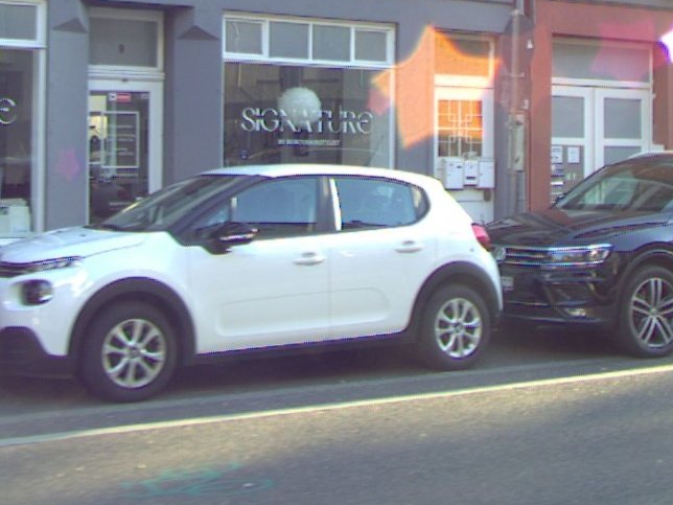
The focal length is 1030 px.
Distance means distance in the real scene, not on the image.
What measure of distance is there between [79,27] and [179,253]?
486cm

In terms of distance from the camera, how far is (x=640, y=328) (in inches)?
343

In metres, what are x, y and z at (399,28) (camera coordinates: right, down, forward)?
(0.77, -2.66, 12.67)

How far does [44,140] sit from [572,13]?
294 inches

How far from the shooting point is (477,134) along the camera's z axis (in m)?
13.6

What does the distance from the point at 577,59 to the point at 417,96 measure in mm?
2988

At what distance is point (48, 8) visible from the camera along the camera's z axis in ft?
33.7

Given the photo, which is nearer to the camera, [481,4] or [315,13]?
[315,13]

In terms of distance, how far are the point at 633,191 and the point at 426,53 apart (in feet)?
10.8

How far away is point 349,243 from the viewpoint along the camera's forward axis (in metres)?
7.35

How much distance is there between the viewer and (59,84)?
10.5 metres

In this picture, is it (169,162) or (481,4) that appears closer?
(169,162)

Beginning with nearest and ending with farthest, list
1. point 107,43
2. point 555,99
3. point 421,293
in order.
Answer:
1. point 421,293
2. point 107,43
3. point 555,99

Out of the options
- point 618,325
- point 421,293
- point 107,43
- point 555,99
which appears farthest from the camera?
point 555,99

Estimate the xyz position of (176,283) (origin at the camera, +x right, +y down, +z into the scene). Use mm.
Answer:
(-1048, 192, 6698)

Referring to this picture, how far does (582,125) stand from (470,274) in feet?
23.8

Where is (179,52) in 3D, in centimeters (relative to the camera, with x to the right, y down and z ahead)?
(-177, -214, 1128)

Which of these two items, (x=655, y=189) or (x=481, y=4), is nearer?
(x=655, y=189)

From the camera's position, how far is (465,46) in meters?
14.2

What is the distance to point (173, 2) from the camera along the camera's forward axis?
36.5 feet

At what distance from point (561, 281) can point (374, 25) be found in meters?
5.25

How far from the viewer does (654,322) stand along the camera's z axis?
8.72 metres

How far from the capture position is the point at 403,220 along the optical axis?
25.1 feet
